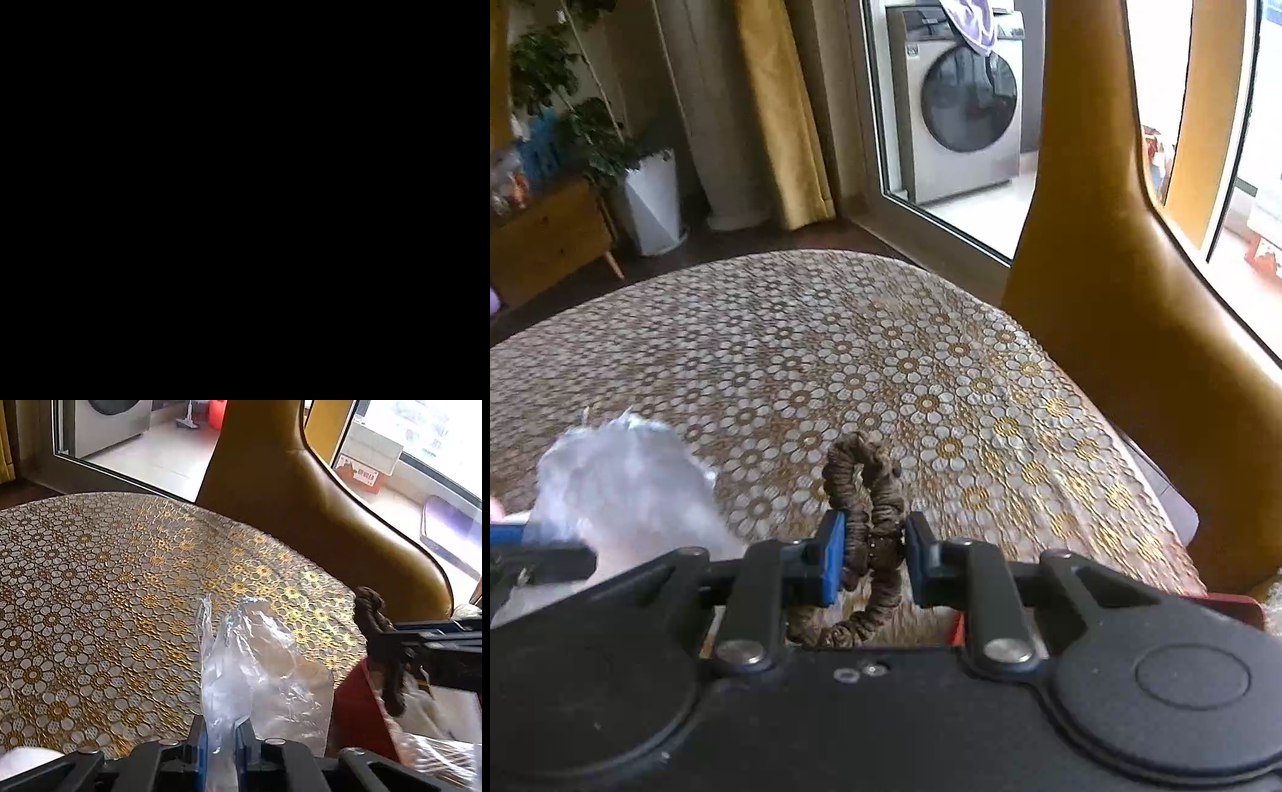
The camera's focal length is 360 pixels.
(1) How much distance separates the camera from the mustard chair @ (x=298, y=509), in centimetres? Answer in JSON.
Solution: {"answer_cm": 70.1}
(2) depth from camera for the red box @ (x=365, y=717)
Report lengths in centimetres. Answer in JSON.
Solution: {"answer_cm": 28.1}
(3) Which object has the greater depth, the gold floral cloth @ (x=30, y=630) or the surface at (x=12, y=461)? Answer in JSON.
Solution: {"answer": "surface at (x=12, y=461)"}
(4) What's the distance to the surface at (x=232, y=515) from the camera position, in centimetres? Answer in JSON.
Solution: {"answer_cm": 77.4}
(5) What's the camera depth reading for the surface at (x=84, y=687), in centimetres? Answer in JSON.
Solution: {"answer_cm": 28.8}
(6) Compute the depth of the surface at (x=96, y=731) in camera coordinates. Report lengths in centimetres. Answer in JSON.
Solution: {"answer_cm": 26.3}
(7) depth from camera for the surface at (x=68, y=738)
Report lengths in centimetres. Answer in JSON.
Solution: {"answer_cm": 25.2}
